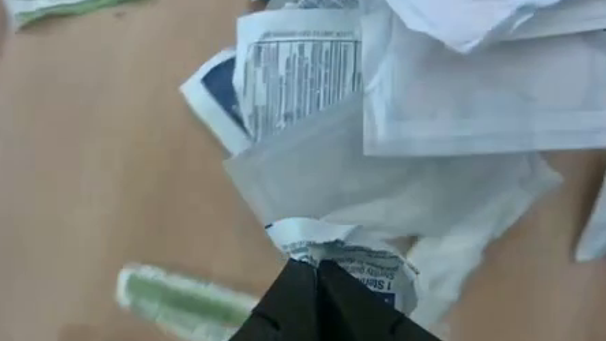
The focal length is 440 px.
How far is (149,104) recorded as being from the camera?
5.88 inches

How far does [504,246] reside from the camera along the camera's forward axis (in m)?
0.161

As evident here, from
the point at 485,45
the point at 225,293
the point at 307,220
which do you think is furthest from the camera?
the point at 225,293

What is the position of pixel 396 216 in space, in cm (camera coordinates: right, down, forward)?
(3.0, 1.5, 14.5)

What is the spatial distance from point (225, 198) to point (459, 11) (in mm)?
90

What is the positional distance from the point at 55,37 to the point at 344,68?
3.85 inches

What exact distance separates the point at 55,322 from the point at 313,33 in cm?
12.9

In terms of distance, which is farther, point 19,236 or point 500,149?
point 19,236

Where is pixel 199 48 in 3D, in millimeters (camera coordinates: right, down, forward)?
(-35, -41, 152)

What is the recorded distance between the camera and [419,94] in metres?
0.116

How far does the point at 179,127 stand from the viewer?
0.150 m

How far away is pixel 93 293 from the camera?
14.6 centimetres

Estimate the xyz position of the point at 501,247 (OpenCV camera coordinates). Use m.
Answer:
(0.071, 0.028, 0.161)

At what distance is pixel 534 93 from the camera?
0.116 meters

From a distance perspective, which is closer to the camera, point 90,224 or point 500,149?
point 500,149

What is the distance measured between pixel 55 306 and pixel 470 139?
0.467ft

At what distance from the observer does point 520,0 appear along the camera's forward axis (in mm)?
104

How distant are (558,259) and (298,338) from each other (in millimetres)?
136

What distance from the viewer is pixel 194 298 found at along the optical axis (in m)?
0.149

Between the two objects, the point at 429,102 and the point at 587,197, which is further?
the point at 587,197

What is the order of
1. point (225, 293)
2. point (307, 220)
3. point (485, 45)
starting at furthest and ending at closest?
point (225, 293) > point (307, 220) > point (485, 45)

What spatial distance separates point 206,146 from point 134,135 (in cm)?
2.5

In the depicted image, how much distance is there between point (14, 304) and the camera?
143mm
